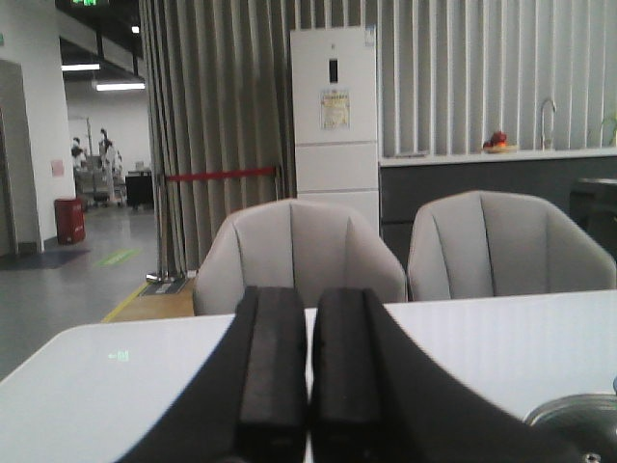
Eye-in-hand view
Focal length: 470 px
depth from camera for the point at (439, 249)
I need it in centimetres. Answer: 116 centimetres
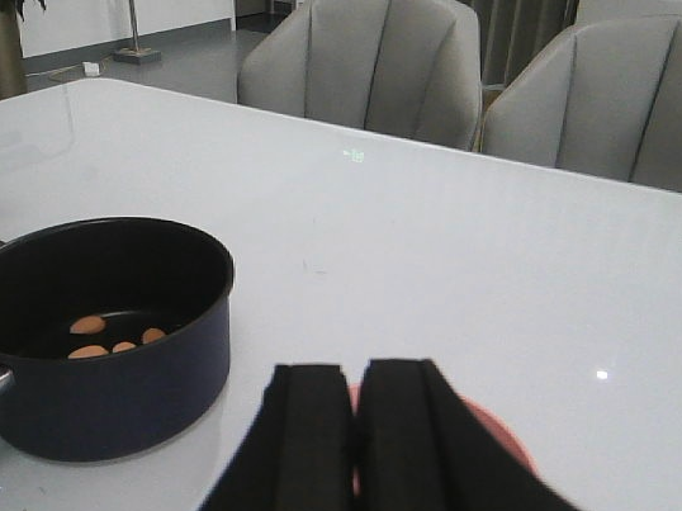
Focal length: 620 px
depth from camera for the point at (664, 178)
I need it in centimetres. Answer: 103 centimetres
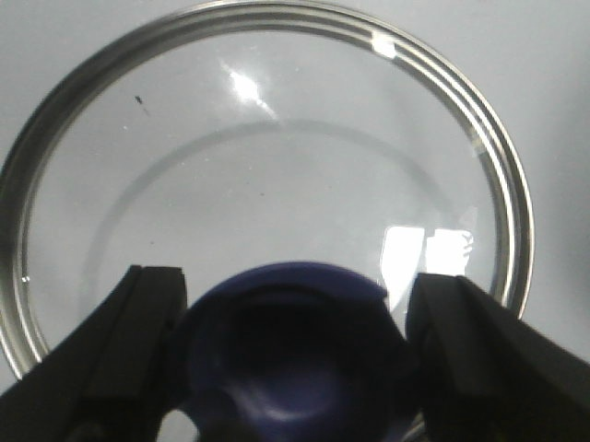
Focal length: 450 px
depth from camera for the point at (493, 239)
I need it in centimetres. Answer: 20 centimetres
